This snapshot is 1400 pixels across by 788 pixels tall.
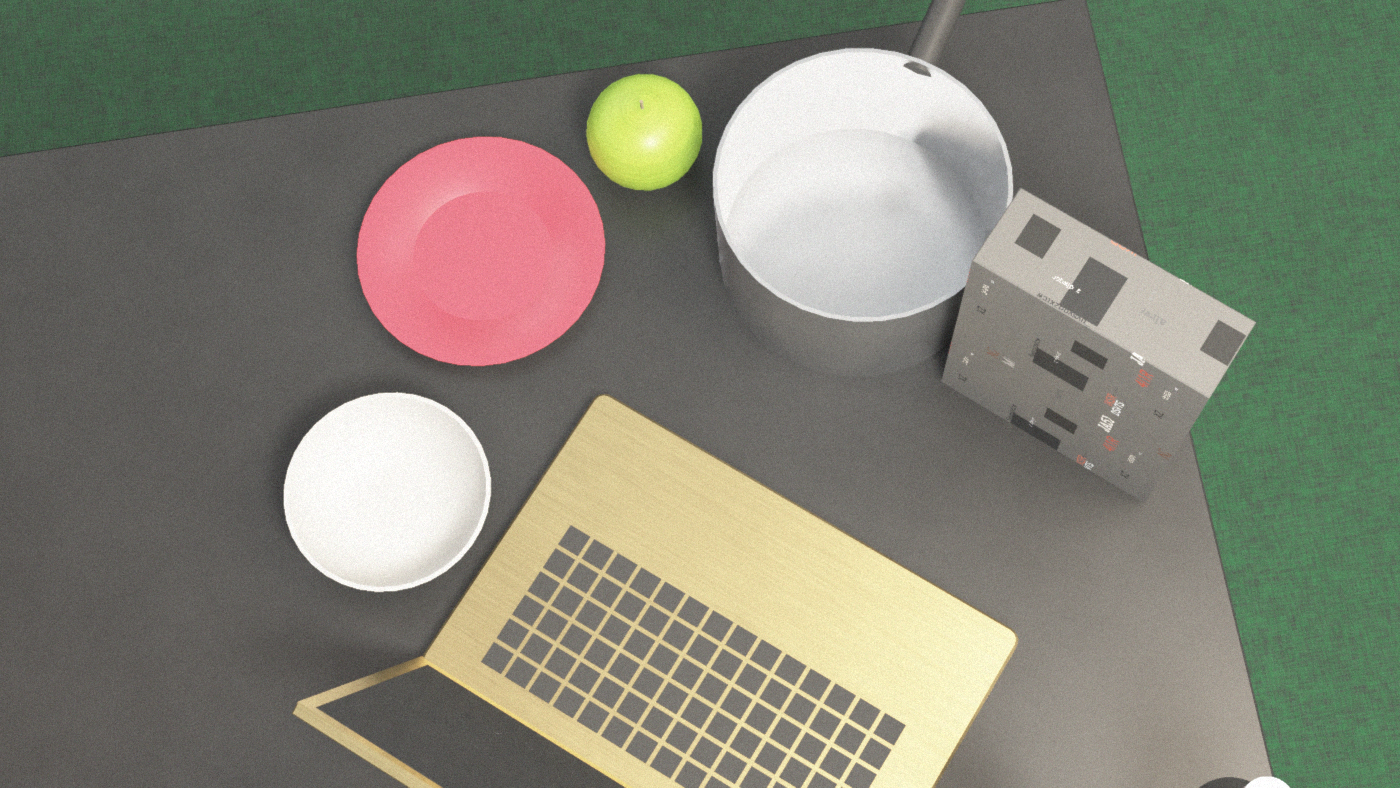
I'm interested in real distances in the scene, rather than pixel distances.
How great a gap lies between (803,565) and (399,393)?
0.298 metres

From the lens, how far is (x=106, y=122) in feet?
8.128

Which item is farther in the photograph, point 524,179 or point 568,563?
point 524,179

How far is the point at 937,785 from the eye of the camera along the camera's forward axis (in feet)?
4.694

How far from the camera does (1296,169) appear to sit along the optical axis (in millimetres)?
2428

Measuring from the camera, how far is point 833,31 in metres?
2.497

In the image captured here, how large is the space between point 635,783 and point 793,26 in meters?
1.281

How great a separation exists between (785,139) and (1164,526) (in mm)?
385

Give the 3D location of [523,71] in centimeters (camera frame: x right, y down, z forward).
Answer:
(-20.2, -36.9, 248.8)

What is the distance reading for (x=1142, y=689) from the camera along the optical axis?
144.9 centimetres

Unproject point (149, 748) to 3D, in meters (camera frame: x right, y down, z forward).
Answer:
(-0.367, 0.236, 1.449)

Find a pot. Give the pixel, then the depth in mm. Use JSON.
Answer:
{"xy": [858, 203], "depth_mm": 1565}

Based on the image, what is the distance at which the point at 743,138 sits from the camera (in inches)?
59.44

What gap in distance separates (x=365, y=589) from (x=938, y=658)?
38.2 cm

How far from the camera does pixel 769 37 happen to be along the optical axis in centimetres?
249.6

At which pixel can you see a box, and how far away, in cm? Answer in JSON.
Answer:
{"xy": [1088, 344], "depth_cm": 132.0}

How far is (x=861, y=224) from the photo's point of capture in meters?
1.560

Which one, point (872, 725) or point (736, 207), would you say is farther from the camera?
point (736, 207)
